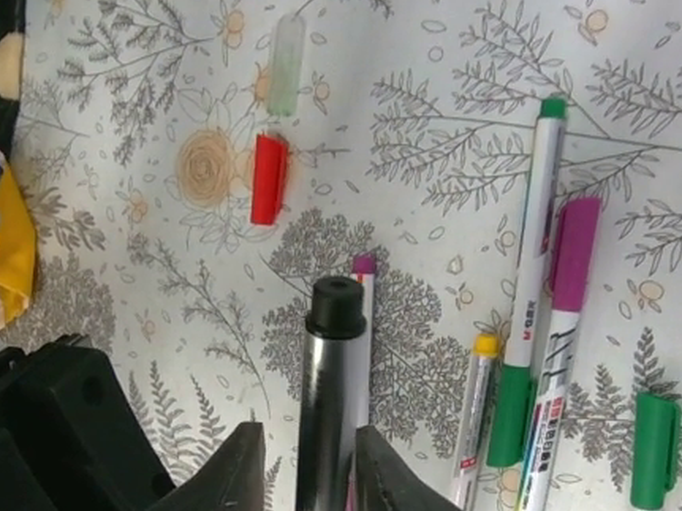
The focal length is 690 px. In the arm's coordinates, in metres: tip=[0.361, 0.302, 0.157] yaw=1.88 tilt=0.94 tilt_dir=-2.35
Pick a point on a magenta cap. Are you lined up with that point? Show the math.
Magenta cap: pixel (578, 228)
Spot straight below the gripper: (507, 376)
Gap right in the image ≈ 0.025 m
Gap up in the image ≈ 0.055 m
Image right, in the arm's axes = (cos(yaw), sin(yaw)) = (cos(1.88), sin(1.88)) = (-0.304, 0.953)
Image up, in the arm's axes = (-sin(yaw), cos(yaw)) = (-0.953, -0.304)
Move = gap right * image right + gap up * image up = 0.025 * (-0.304, 0.953) + 0.055 * (-0.953, -0.304) = (-0.060, 0.007) m
New position = tip + move = (0.361, 0.302) + (-0.060, 0.007) = (0.301, 0.309) m
Distance to move = sqrt((-0.060)^2 + 0.007^2) = 0.060 m
Lined up (within 0.02 m)? 0.060 >= 0.02, so no
